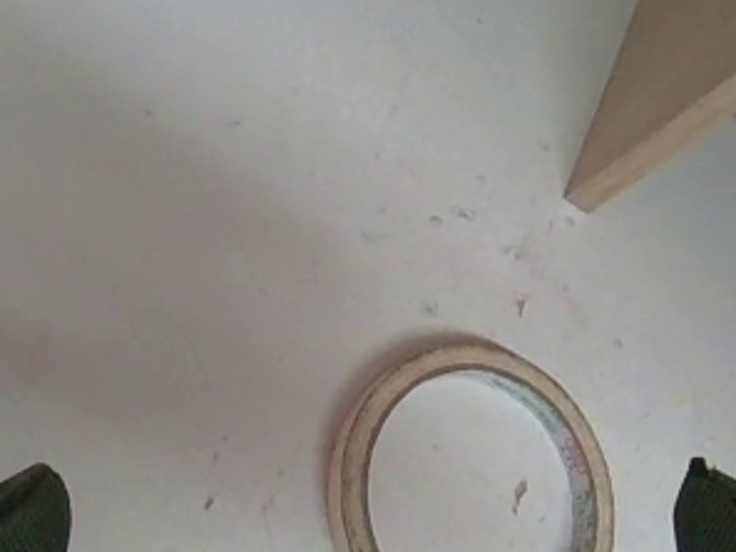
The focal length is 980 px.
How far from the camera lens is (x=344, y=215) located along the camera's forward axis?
0.304m

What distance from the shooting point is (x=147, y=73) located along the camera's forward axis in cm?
29.2

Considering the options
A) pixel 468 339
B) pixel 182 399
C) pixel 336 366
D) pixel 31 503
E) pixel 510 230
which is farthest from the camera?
pixel 510 230

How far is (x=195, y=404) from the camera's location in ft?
0.856

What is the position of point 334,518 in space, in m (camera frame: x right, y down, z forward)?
(-0.009, 0.066, 0.263)

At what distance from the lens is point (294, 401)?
274mm

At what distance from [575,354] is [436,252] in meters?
0.058

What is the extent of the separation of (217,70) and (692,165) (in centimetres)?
18.9

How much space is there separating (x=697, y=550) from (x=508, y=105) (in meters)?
0.237

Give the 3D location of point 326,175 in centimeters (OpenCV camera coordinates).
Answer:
(-1.3, -3.1, 30.7)

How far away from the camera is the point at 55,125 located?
274mm

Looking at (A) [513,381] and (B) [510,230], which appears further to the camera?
(B) [510,230]

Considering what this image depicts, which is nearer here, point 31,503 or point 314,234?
point 31,503

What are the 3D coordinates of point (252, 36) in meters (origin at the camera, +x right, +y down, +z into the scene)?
(-0.036, -0.074, 0.314)

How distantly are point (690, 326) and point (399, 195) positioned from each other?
4.71 inches

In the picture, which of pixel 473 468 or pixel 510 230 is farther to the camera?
pixel 510 230

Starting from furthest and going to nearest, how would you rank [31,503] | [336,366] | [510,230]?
[510,230], [336,366], [31,503]

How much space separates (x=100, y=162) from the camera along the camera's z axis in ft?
0.904

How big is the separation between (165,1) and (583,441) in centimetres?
18.6

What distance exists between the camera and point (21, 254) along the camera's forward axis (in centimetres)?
25.6

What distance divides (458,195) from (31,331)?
0.145 m

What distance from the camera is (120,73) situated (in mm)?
289

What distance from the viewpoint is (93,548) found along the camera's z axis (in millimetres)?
236
